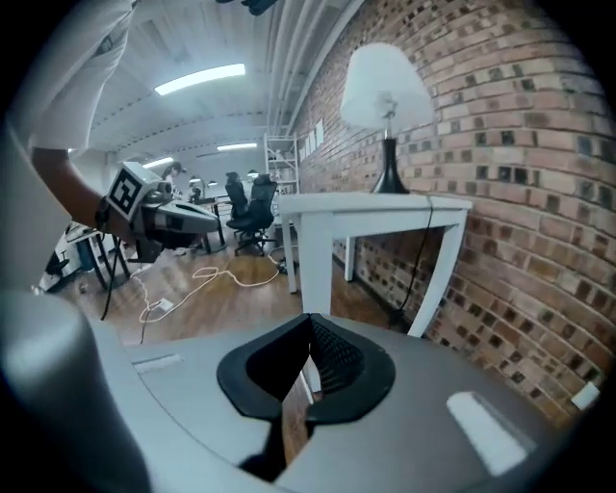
- From this vantage point, how far off is the spot at <274, 164>? Give it in feet. Number only.
= 8.9
- From this vantage point, how far off is the spot at <225, 119>? Give it in feet. Number only.
= 8.6
- From this vantage point, how far off is the spot at <245, 210>? Give it in feet. Number only.
= 7.6
- From this vantage point, how far off is the spot at <311, 271>? Give it in feet. Number only.
= 0.8
- From this vantage point, how far off is the spot at <378, 249>? Give it in feet. Number only.
= 2.9
- From this vantage point, how far off is the spot at <205, 281>? Give it in feet. Number only.
= 4.1
- Between the spot at <274, 164> and the spot at <205, 281>, what's the distance? Give it in feet. Number only.
= 8.2
- Quick one: depth of the spot at <303, 182>? Give it in feet. Number only.
= 8.1
